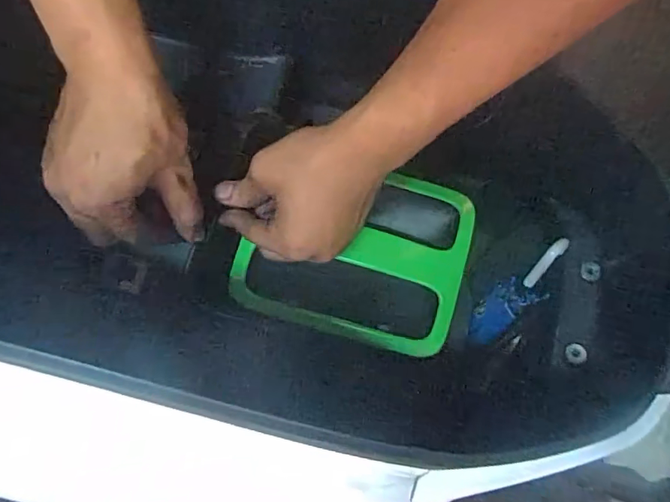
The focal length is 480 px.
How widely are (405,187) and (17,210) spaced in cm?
27.9

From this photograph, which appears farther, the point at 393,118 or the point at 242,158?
the point at 242,158

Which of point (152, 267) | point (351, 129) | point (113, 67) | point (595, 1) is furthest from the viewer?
point (152, 267)

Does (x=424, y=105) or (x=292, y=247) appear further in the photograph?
(x=292, y=247)

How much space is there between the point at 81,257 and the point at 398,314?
236 mm

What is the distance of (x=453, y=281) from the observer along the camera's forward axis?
37.5 cm

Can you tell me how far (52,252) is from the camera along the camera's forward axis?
34.7 cm

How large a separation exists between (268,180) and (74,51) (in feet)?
0.401

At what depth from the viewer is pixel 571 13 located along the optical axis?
23.4 cm

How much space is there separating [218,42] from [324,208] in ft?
0.572

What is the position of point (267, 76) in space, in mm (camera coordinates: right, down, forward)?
(-54, -142, 397)

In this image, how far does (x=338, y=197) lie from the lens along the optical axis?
1.007 feet

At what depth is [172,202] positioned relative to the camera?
12.78 inches

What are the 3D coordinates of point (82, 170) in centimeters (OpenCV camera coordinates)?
(-13.6, -4.4, 27.2)

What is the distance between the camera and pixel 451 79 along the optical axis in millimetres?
271

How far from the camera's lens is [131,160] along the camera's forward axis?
27.5 centimetres

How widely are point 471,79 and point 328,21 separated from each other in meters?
0.172

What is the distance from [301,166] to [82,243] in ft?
0.577

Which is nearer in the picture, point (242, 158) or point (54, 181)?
point (54, 181)

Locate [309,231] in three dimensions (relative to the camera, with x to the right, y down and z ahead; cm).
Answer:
(-1.5, -1.3, 31.3)

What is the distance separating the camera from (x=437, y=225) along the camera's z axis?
1.287 feet

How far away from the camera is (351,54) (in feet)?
1.318

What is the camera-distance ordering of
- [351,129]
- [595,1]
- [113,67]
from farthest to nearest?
[351,129], [113,67], [595,1]
